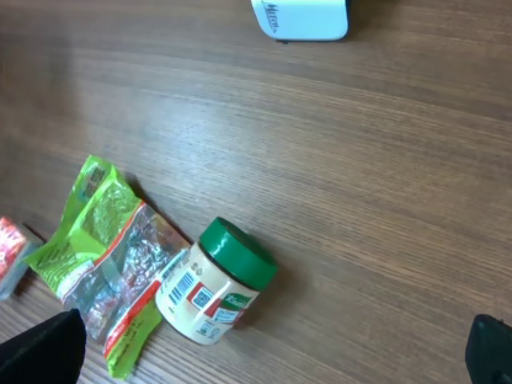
The gap between the jaw tips and the green lid is about 20.5 centimeters.
The gap between the jaw tips and the green packet is about 33.3 centimeters.
